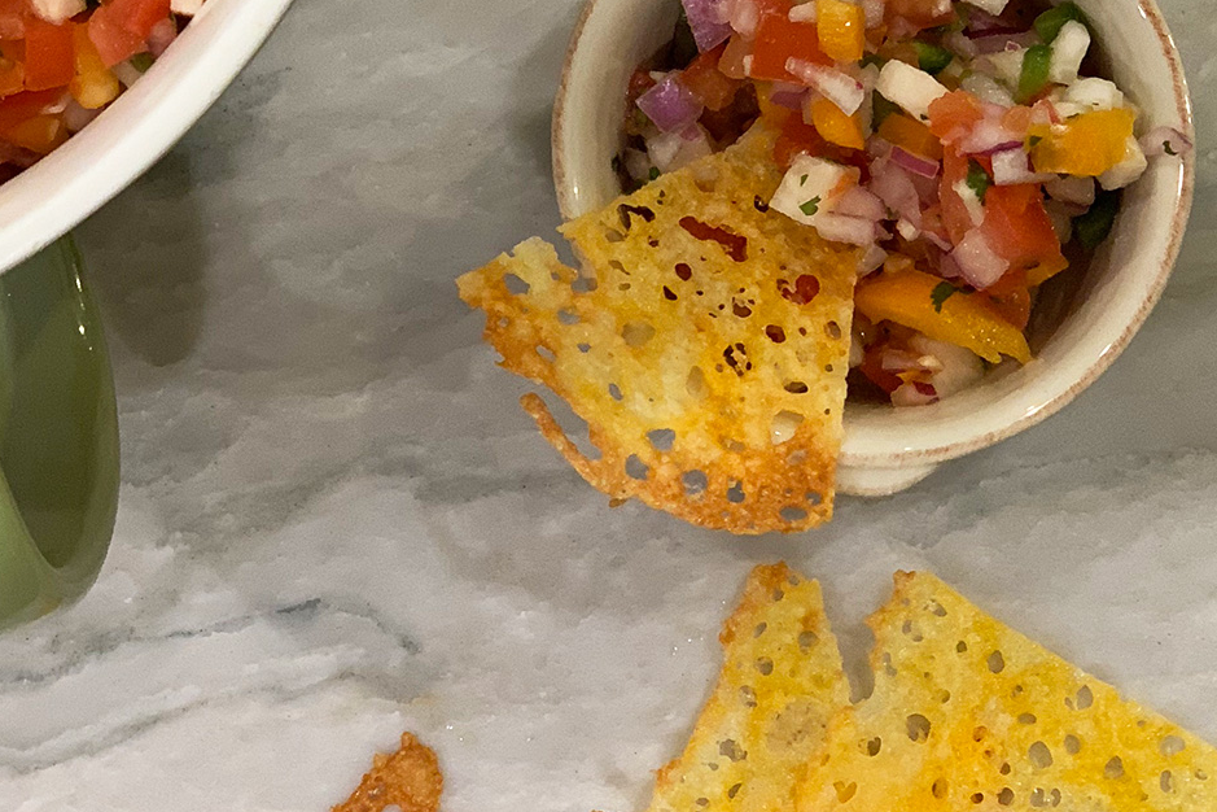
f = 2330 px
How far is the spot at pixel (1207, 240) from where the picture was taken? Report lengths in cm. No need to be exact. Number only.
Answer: 38
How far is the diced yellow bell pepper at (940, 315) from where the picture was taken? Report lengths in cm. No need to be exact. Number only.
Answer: 35
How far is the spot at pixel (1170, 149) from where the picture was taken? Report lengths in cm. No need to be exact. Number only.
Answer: 34
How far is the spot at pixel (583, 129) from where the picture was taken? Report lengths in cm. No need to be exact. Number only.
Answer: 36
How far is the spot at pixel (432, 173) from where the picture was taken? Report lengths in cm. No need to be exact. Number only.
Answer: 39
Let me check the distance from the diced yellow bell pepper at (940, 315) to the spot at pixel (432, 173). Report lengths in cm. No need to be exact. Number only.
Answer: 9
